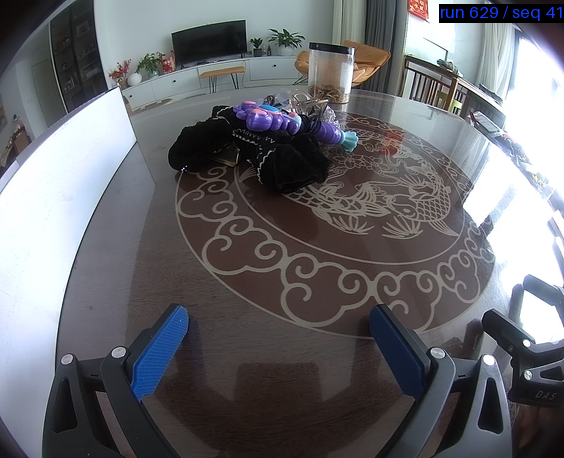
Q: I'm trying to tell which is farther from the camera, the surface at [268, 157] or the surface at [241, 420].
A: The surface at [268, 157] is farther.
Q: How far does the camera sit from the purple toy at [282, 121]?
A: 16 centimeters or so.
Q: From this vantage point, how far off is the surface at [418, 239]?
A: 15 centimeters, roughly.
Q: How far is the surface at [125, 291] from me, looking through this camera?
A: About 12 centimeters from the camera.
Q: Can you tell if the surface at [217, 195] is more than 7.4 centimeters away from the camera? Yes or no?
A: Yes
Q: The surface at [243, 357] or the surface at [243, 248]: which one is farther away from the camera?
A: The surface at [243, 248], by depth.
